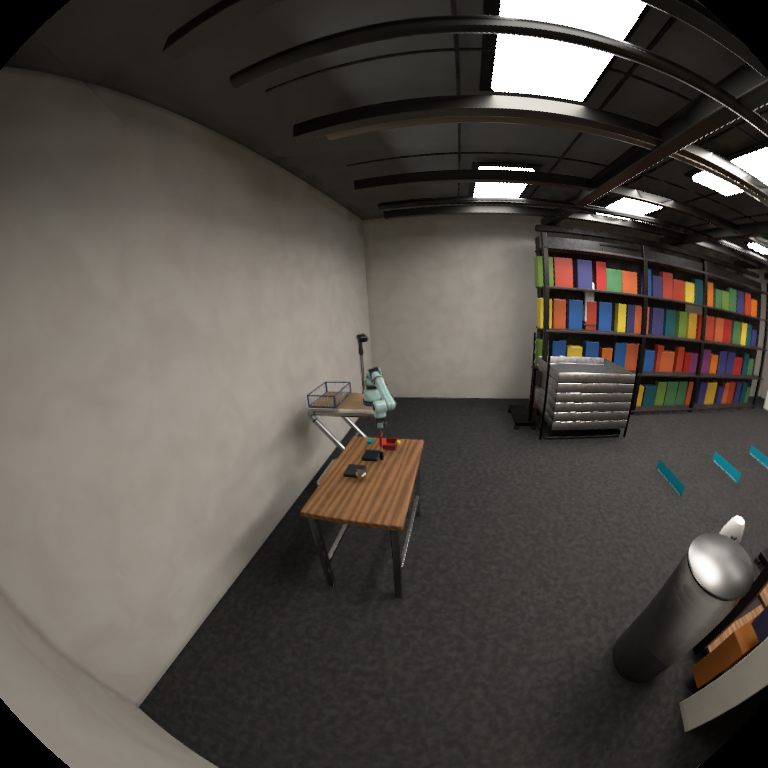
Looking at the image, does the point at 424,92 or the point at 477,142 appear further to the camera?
the point at 477,142

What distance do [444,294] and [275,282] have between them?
10.679 ft

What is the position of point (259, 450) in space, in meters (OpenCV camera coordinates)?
(-1.033, 0.552, 2.293)

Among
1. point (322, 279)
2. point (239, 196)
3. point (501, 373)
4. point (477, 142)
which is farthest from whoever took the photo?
point (501, 373)

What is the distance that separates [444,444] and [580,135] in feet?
12.245

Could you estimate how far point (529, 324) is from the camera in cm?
473.5

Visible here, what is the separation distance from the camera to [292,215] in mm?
2623

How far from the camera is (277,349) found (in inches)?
101.05

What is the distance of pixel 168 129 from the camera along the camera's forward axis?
3.293 feet

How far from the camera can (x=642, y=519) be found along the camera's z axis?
185.7 cm

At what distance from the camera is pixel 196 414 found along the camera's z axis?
1.633m

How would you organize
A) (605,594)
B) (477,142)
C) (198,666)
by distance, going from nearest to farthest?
(198,666) → (605,594) → (477,142)

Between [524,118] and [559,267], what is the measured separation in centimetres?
314.2

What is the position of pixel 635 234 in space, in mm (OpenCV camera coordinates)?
(4680, -2782, 3658)

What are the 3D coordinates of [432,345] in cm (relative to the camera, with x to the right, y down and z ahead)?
(86.6, -68.7, 525.8)

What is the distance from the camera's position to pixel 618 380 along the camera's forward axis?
9.923ft

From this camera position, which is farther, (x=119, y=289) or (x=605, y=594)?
(x=605, y=594)

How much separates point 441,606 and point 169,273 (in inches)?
106.35

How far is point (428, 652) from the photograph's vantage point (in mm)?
1258

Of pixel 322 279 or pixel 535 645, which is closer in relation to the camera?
pixel 535 645

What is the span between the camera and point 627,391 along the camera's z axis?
3025 millimetres

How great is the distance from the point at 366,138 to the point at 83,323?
244.4cm

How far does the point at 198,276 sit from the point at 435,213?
131.82 inches
